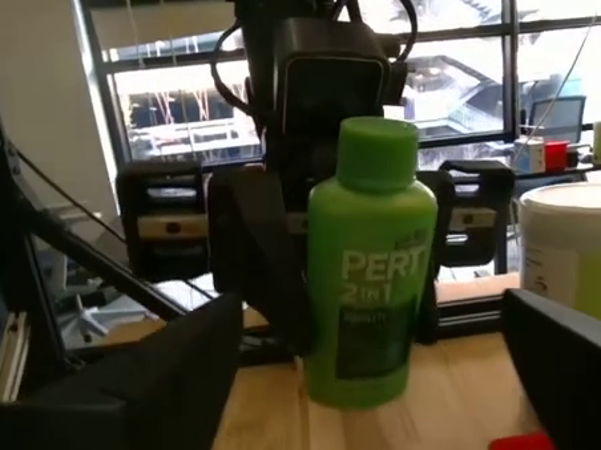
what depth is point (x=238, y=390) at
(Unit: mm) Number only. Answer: 498
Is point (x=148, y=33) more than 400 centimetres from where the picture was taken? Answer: no
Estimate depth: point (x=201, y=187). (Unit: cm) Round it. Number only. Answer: 19
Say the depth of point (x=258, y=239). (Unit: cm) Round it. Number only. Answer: 16
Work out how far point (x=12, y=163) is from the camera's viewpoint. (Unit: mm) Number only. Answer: 490
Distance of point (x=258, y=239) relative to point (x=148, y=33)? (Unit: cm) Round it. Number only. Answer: 323
